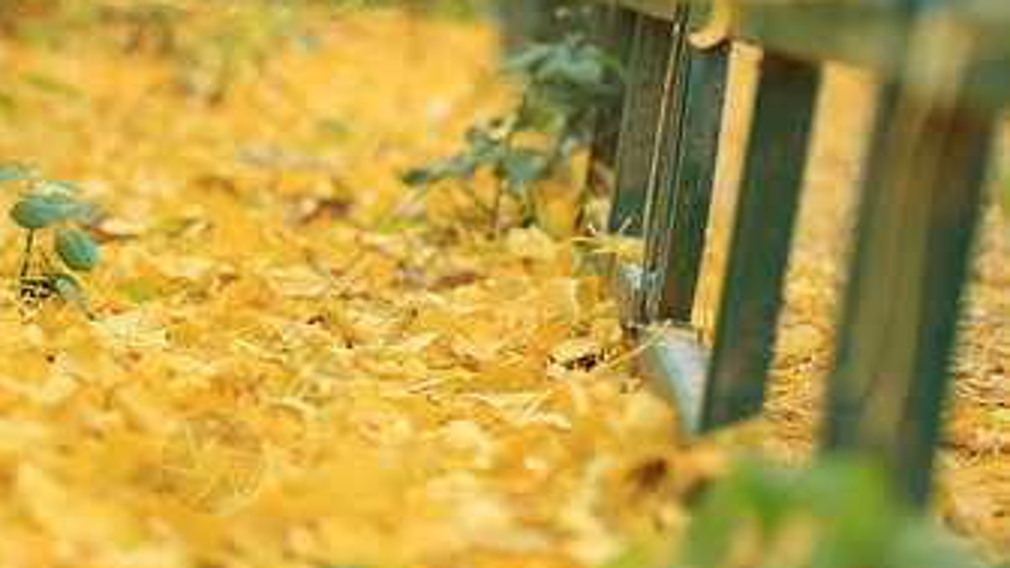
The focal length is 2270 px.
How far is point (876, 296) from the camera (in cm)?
131.1
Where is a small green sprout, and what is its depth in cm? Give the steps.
Pixel: (40, 217)
Endpoints: (19, 163), (85, 314)
Apparent span = sqrt((85 - 19)^2 + (314 - 163)^2) = 165 px
Actual span: about 13.6 cm
Depth = focal length * actual span / apparent span = 2270 * 13.6 / 165 = 187.1 cm
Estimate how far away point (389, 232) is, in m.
2.302
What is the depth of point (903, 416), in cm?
132.2
